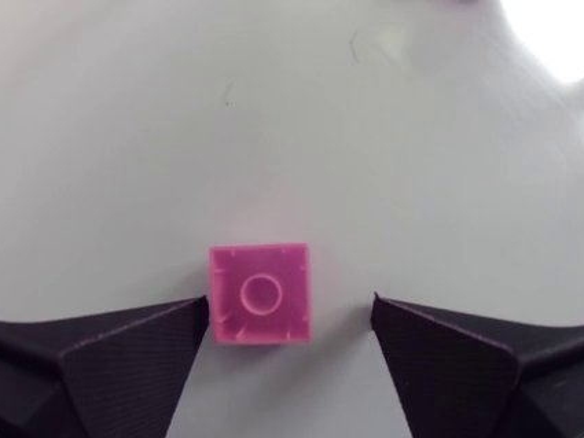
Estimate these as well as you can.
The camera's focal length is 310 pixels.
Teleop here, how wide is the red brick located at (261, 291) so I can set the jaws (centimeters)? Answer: 3.2
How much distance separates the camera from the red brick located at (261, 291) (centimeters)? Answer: 9.6
